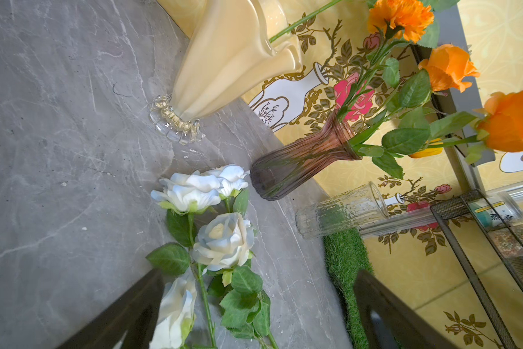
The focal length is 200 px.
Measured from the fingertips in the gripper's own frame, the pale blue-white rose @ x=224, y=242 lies 3.7 cm to the left, 8.9 cm down and 10.6 cm forward.
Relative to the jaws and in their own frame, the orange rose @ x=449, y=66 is 29.1 cm to the right, 8.5 cm up and 26.4 cm forward.
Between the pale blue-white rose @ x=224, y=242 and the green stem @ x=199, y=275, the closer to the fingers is the pale blue-white rose.
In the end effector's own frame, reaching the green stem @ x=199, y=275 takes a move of 7.7 cm to the left, 15.3 cm down and 11.4 cm forward.
